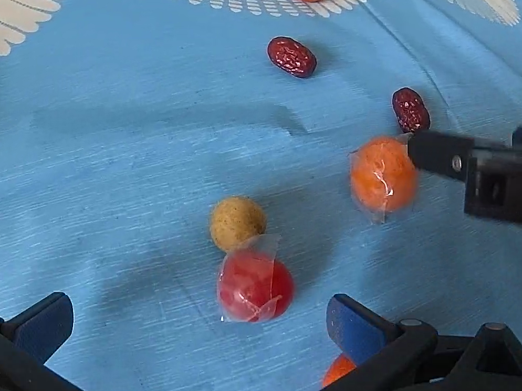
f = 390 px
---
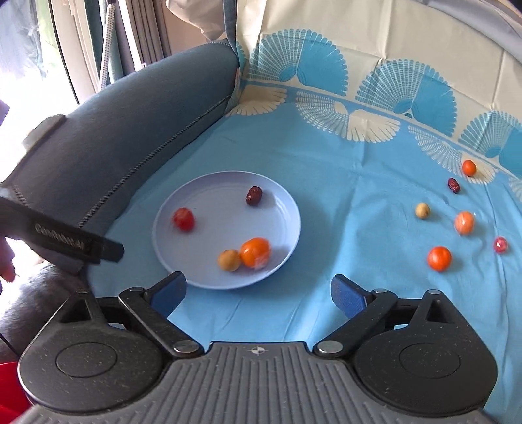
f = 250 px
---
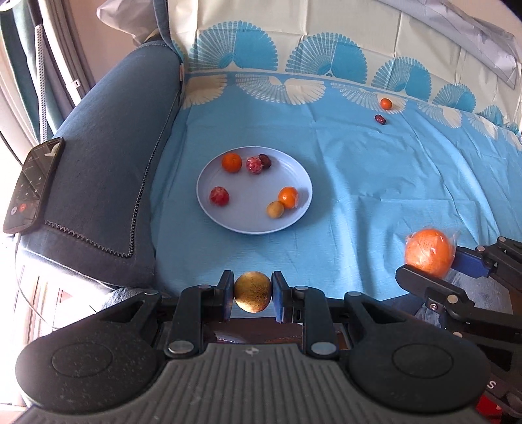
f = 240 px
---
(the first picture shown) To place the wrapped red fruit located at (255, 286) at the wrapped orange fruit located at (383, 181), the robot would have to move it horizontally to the right in the image.
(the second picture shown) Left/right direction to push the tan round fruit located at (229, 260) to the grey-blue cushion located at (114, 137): left.
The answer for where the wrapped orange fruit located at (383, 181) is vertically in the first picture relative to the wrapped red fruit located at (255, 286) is up.
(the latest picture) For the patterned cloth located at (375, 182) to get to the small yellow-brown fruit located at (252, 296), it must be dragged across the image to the left.
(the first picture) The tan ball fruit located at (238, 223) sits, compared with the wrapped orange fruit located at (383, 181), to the left in the photo.
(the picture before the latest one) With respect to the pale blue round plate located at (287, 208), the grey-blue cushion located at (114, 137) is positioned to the left in the frame.
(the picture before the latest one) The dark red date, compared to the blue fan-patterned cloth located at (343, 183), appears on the left side in the image.
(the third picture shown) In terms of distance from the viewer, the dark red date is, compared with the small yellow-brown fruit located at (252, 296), farther.
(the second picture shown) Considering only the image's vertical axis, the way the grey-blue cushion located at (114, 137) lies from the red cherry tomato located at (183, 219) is up.
